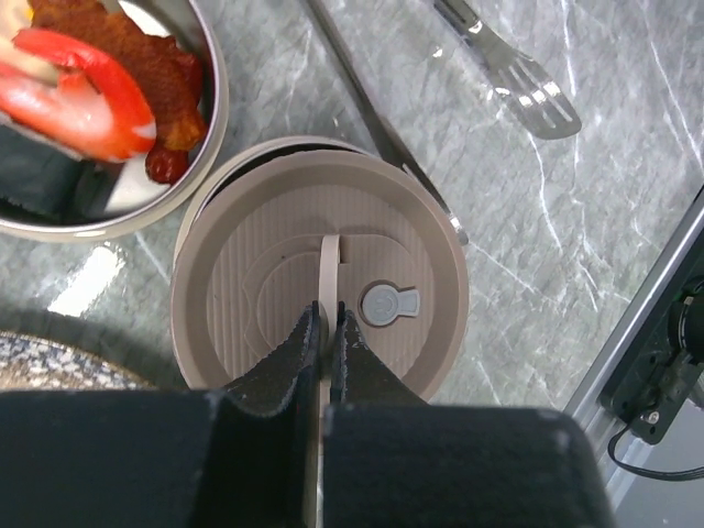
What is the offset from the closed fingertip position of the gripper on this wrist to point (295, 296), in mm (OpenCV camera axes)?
(-14, -7, 8)

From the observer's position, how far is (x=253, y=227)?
0.155 meters

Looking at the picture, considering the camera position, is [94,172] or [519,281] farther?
[519,281]

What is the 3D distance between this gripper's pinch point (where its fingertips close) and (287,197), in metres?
0.047

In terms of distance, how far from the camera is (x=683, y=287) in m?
0.318

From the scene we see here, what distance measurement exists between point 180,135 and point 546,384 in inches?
10.88

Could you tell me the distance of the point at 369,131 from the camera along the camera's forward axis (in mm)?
235

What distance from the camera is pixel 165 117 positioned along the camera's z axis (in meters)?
0.166

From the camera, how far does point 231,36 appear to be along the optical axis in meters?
0.209

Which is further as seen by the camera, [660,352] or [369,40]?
[660,352]

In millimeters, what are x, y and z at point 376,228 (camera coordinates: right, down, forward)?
(10, -15, 170)

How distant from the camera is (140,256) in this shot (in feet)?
0.678

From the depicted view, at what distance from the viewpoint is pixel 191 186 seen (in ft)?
0.556

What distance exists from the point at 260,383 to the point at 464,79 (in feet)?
0.761

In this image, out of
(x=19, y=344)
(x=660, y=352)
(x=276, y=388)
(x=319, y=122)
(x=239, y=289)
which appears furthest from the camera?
(x=660, y=352)

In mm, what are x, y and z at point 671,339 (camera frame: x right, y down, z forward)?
(239, 54, 317)

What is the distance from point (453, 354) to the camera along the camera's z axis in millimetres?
170

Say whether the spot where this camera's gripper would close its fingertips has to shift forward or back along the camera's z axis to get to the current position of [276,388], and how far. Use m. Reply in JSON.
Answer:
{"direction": "back", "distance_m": 0.070}

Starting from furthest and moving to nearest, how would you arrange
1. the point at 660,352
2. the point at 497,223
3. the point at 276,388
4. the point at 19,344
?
1. the point at 660,352
2. the point at 497,223
3. the point at 19,344
4. the point at 276,388

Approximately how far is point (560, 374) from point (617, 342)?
5.6 centimetres

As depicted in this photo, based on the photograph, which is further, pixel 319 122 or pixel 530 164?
pixel 530 164

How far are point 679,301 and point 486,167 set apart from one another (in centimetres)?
19.1

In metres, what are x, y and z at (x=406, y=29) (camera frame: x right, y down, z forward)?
(0.031, -0.132, 0.238)

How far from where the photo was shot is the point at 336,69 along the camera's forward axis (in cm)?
22.8

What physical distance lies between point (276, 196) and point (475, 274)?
0.157m

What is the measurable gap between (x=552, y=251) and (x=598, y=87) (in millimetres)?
114

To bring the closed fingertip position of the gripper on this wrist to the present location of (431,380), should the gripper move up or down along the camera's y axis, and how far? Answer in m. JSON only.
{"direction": "down", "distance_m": 0.026}
